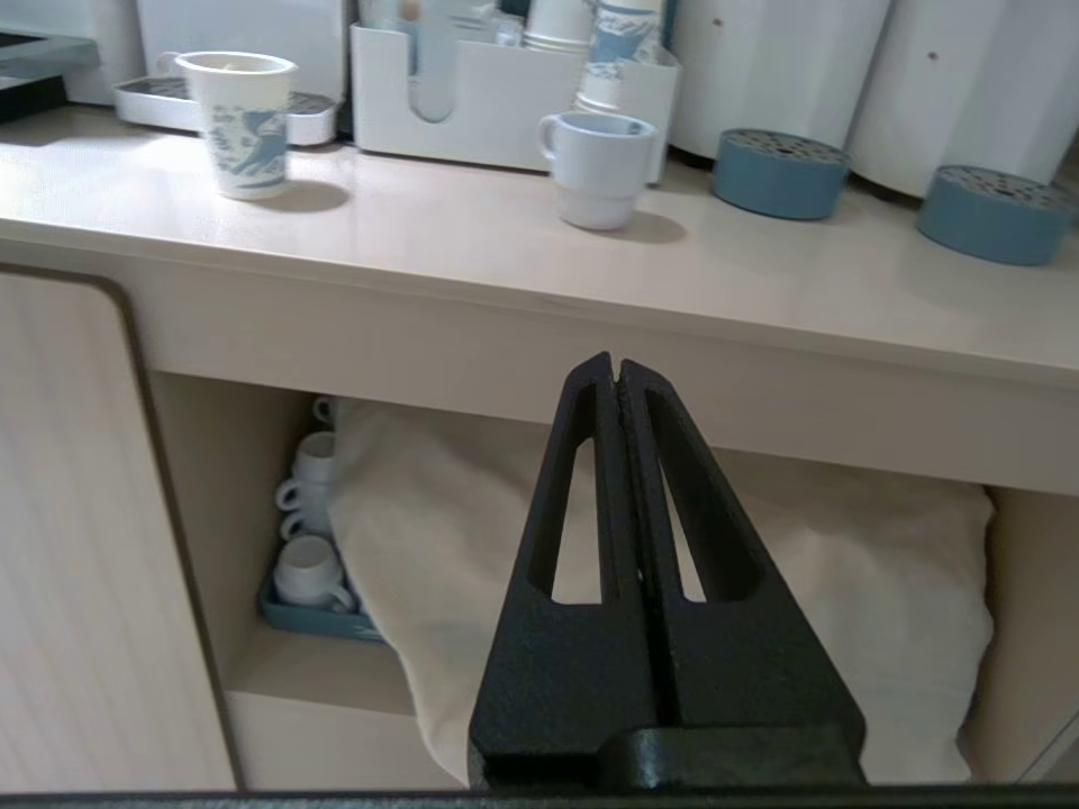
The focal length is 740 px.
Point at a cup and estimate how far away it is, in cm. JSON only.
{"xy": [239, 82], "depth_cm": 48.3}
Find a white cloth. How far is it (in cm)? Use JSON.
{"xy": [873, 535], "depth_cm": 74.3}
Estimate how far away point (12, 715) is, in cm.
77.4
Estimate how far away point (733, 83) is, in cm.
69.9
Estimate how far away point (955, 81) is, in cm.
66.2
